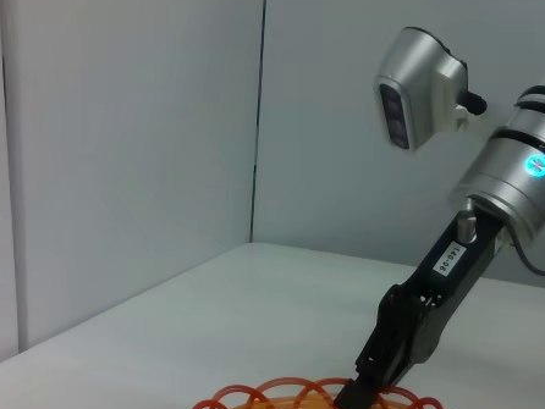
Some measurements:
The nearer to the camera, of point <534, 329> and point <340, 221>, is point <534, 329>.
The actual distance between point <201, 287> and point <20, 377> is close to 10 inches.
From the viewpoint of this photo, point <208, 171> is 31 inches away.
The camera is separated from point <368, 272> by 32 inches.
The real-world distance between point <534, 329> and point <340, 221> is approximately 11 inches.
